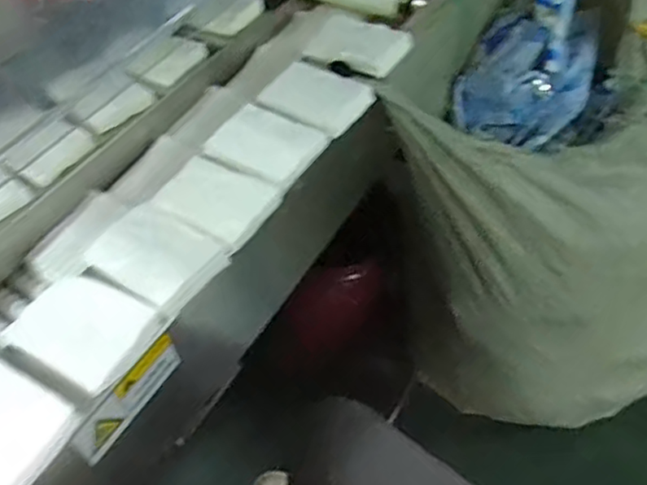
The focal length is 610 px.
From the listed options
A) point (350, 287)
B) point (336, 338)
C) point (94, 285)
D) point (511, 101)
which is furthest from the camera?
point (336, 338)

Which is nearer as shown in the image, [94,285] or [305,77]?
[94,285]

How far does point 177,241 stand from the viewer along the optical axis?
50.3 cm

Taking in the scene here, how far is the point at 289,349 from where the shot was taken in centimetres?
141.8

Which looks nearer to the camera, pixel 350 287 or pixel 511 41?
pixel 511 41

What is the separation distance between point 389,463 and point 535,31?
647mm

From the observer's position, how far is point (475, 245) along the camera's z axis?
2.668 ft

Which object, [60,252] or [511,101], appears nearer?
[60,252]

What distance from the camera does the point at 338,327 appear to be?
1.33 metres

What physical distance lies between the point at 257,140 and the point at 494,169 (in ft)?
0.97

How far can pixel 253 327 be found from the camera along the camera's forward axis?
88.0 centimetres

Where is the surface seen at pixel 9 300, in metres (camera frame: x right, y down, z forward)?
(-0.302, 0.056, 0.570)

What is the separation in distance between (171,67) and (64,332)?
33.3cm

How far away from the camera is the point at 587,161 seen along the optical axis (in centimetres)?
82.7

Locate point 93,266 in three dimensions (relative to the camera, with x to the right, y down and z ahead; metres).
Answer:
(-0.189, 0.020, 0.493)

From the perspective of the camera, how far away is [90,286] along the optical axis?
479 mm

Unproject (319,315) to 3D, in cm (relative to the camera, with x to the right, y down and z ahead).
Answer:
(-1.0, 15.8, 133.0)

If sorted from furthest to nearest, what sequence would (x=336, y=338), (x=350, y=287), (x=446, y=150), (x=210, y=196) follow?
(x=336, y=338) > (x=350, y=287) > (x=446, y=150) > (x=210, y=196)

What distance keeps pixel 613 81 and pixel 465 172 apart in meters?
0.40

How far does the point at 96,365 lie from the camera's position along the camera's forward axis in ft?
1.45

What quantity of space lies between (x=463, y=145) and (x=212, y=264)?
0.34 meters

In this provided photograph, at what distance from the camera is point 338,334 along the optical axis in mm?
1348

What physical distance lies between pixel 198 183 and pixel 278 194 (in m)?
0.07
